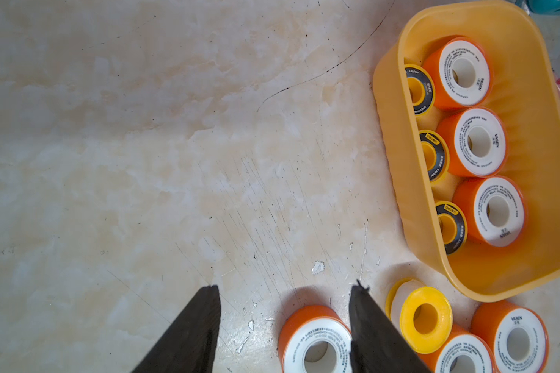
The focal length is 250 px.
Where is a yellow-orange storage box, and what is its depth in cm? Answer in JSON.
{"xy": [392, 145], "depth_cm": 24.3}
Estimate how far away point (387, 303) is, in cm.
26.1
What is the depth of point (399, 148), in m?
0.234
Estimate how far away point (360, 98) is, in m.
0.271
